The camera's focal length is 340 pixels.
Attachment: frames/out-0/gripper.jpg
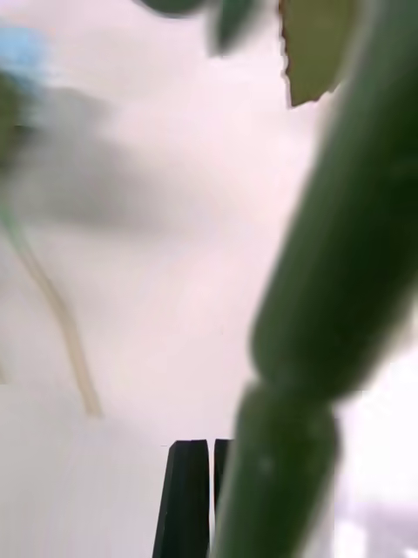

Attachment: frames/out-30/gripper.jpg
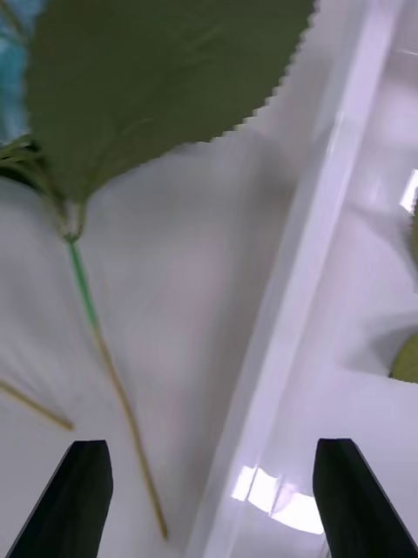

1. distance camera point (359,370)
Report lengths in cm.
18.0 centimetres
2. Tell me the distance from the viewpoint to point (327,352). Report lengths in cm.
18.1 centimetres
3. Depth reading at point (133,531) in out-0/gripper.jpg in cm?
25.3 centimetres
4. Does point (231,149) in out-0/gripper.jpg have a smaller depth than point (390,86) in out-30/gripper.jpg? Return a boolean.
false
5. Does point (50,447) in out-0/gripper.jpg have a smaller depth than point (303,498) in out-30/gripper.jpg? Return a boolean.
false
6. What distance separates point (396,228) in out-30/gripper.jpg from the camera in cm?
17.2 centimetres
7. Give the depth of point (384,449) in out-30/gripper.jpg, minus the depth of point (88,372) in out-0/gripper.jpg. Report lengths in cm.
-8.3 centimetres
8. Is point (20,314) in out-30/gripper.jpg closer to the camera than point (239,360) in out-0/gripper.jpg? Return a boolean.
true
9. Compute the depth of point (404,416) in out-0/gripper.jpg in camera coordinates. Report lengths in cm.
22.2 centimetres
